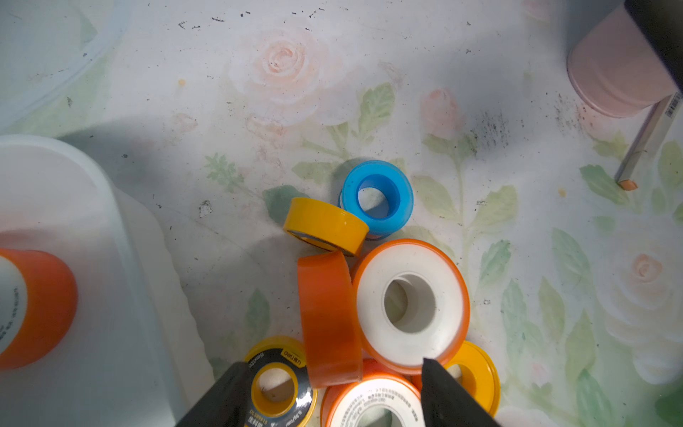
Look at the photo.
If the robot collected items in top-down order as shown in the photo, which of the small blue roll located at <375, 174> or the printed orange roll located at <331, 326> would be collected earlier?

the small blue roll

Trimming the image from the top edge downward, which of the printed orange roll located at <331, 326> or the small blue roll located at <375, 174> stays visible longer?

the printed orange roll

